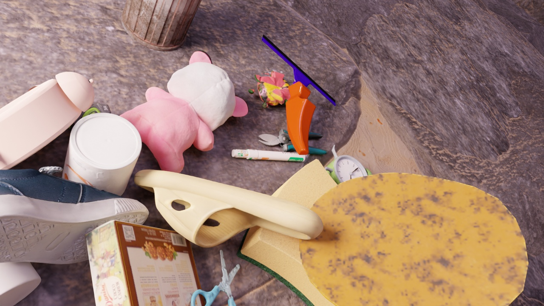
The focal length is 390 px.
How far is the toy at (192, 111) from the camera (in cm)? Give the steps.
Opposite edges: (143, 143), (228, 76)
Physical size across the view ~ 17.3 cm
Apparent size = sqrt((228 - 143)**2 + (143 - 76)**2) = 108 px
Depth = focal length * physical size / apparent size = 390 * 17.3 / 108 = 62.5 cm
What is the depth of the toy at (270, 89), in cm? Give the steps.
Opposite edges: (272, 70), (280, 105)
Physical size across the view ~ 7.0 cm
Apparent size = sqrt((280 - 272)**2 + (105 - 70)**2) = 36 px
Depth = focal length * physical size / apparent size = 390 * 7.0 / 36 = 75.8 cm
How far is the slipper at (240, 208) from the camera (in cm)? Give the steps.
Opposite edges: (134, 181), (322, 227)
Physical size across the view ~ 24.9 cm
Apparent size = sqrt((322 - 134)**2 + (227 - 181)**2) = 194 px
Depth = focal length * physical size / apparent size = 390 * 24.9 / 194 = 50.1 cm
